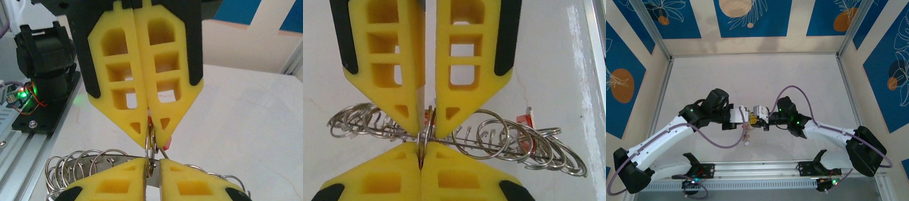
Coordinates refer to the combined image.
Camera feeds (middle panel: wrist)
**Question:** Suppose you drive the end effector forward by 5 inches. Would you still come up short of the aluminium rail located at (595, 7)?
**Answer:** yes

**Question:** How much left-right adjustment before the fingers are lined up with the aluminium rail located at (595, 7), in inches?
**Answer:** 7.6 inches right, more or less.

